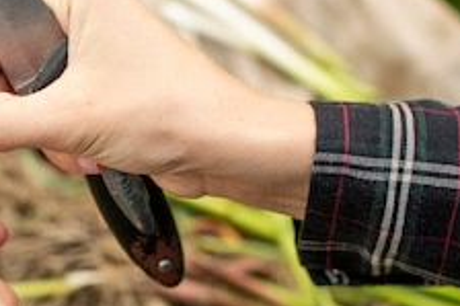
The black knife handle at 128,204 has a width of twenty-seven millimetres.
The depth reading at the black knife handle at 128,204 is seven hundred ninety-eight millimetres.
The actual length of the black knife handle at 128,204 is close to one hundred eleven millimetres.
